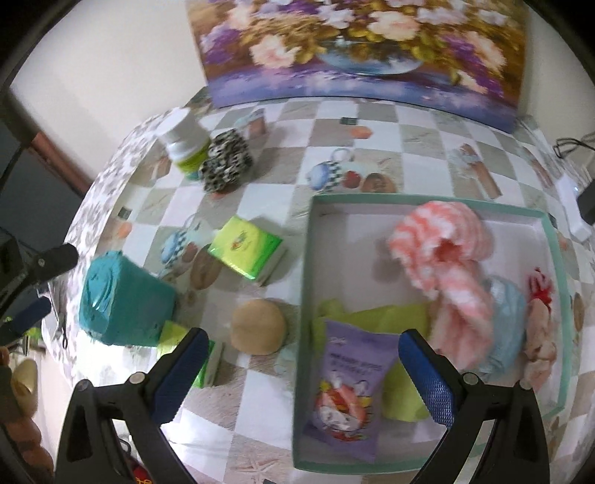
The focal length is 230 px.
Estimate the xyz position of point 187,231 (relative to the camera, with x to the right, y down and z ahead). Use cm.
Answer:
(-13.9, -3.8, 25.5)

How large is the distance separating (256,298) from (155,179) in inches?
11.29

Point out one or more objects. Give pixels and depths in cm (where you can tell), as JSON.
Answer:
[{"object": "small plush", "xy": [539, 328]}, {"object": "black-and-white scrunchie", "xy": [227, 160], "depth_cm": 23.3}, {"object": "white pill bottle", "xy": [184, 140], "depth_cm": 20.9}, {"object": "tan round sponge", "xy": [257, 327], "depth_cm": 18.5}, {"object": "purple snack pouch", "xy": [350, 387], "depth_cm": 13.1}, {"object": "shallow green-rimmed tray", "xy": [307, 268], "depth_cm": 18.3}]

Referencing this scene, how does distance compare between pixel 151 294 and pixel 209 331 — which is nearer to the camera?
pixel 151 294

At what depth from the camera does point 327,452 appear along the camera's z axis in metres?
0.14

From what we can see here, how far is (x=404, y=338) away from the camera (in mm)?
96

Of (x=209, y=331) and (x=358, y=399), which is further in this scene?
(x=209, y=331)

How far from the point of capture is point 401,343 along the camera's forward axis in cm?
9.8

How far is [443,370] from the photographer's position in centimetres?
6.8

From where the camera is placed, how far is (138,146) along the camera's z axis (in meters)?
0.40

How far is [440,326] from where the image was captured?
14.0 centimetres

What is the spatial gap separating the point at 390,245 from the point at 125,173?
0.53m

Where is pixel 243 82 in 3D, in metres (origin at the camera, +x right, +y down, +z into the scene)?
(-0.108, -0.334, 0.318)

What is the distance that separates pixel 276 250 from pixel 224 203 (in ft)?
0.36

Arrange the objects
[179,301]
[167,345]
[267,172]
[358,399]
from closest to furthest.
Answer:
1. [358,399]
2. [167,345]
3. [179,301]
4. [267,172]

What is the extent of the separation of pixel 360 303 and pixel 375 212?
0.09 meters

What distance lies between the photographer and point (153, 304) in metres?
0.18

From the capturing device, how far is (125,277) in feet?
0.49
